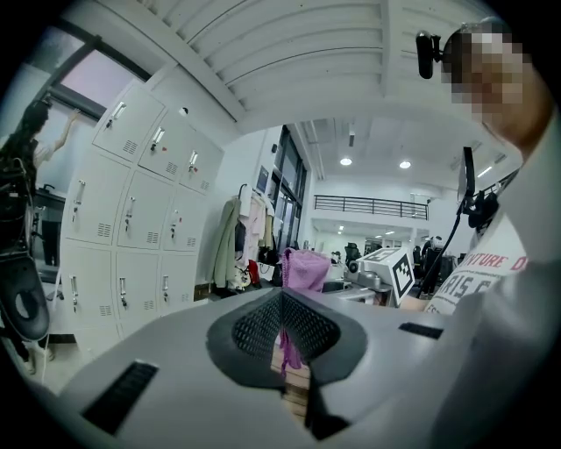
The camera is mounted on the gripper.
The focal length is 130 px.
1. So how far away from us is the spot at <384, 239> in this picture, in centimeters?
584.1 centimeters.
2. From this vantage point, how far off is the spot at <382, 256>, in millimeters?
177 millimeters.
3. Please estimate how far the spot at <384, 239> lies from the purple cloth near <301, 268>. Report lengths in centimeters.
784.3 centimeters.
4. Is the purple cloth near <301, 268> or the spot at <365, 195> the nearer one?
The purple cloth near <301, 268>.
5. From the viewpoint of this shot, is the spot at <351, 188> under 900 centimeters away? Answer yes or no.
Yes.
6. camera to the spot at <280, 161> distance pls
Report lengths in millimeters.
3901 millimeters.
